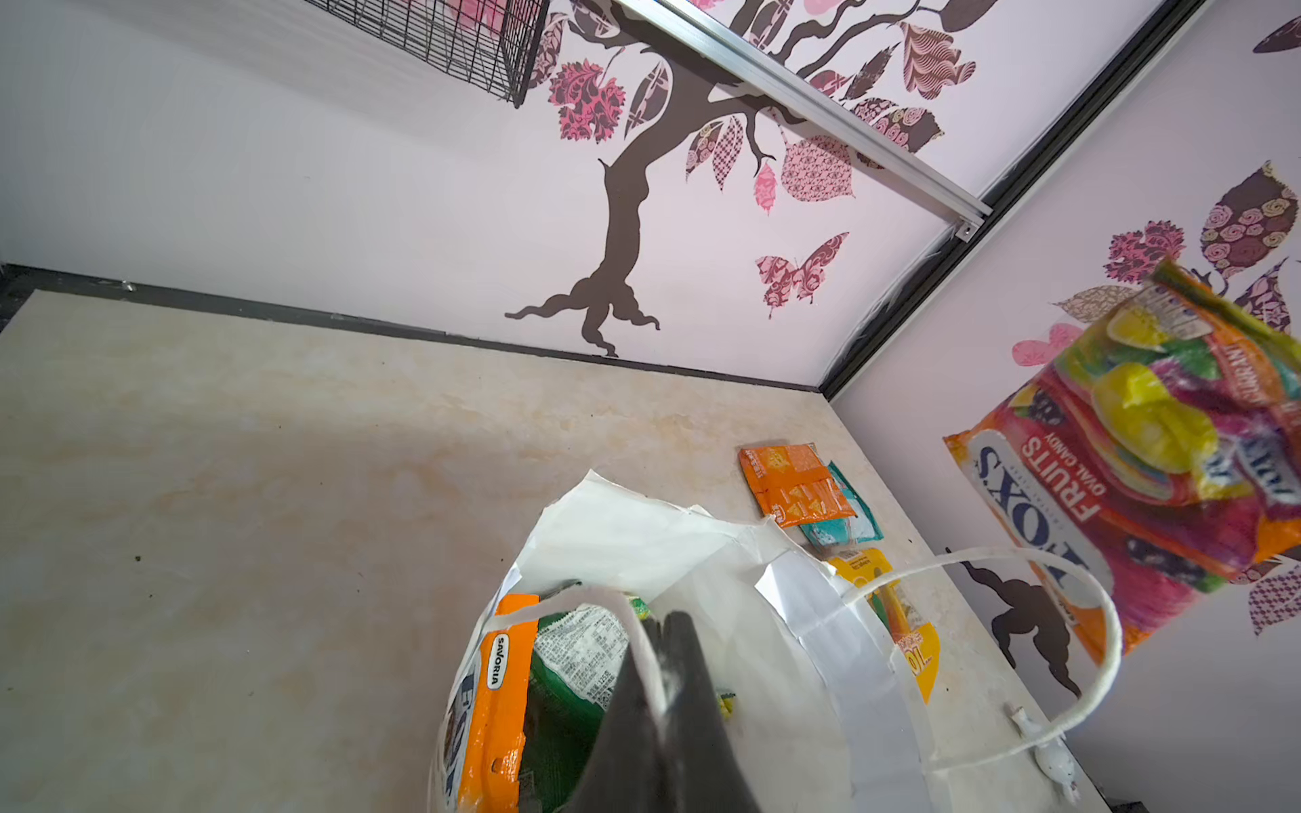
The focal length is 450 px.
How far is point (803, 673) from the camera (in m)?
0.271
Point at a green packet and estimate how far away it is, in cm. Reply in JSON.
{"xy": [837, 532], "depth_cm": 66.9}
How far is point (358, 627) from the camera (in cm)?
35.0
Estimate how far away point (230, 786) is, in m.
0.273
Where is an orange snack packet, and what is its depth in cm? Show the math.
Location: (797, 492)
Edge pixels: (790, 445), (802, 523)
Span in the image = sqrt((802 - 790)^2 + (523 - 445)^2) = 79 px
True span ≈ 12.1 cm
Distance = focal length * true span / span in the image = 450 * 12.1 / 79 = 68.9 cm
